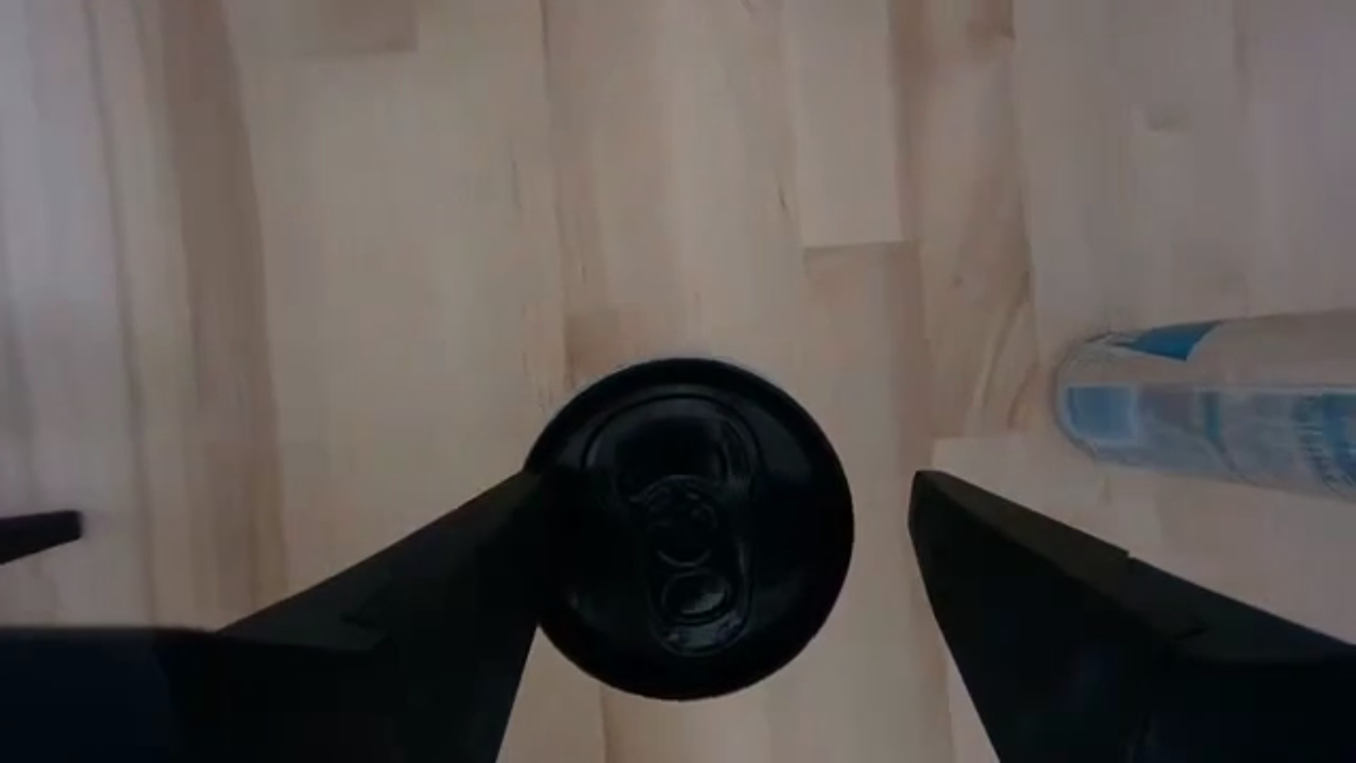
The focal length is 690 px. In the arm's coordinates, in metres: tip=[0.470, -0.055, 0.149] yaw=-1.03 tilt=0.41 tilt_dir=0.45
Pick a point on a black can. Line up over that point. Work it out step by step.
Black can: at (689, 556)
Where the gripper would land: (745, 507)
Gap right in the picture ≈ -0.010 m
Gap up in the picture ≈ -0.008 m
Picture right, in the arm's axes = (cos(yaw), sin(yaw)) = (cos(-1.03), sin(-1.03)) = (0.515, -0.857)
Picture up, in the arm's axes = (-sin(yaw), cos(yaw)) = (0.857, 0.515)
Move = gap right × picture right + gap up × picture up = -0.010 × (0.515, -0.857) + (-0.008) × (0.857, 0.515) = (-0.012, 0.004) m
Goal = tip + move = (0.470, -0.055) + (-0.012, 0.004) = (0.458, -0.051) m
Distance to move = √((-0.012)² + 0.004²) = 0.013 m
Lined up before moving (within 0.02 m)? 0.013 < 0.02, so yes
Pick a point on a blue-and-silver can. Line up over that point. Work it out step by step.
Blue-and-silver can: at (1212, 403)
Where the gripper would land: (745, 507)
Gap right in the picture ≈ 0.146 m
Gap up in the picture ≈ 0.018 m
Picture right, in the arm's axes = (cos(yaw), sin(yaw)) = (cos(-1.03), sin(-1.03)) = (0.515, -0.857)
Picture up, in the arm's axes = (-sin(yaw), cos(yaw)) = (0.857, 0.515)
Move = gap right × picture right + gap up × picture up = 0.146 × (0.515, -0.857) + 0.018 × (0.857, 0.515) = (0.091, -0.116) m
Goal = tip + move = (0.470, -0.055) + (0.091, -0.116) = (0.561, -0.171) m
Distance to move = √(0.091² + (-0.116)²) = 0.147 m
Lined up before moving (within 0.02 m)? 0.147 ≥ 0.02, so no
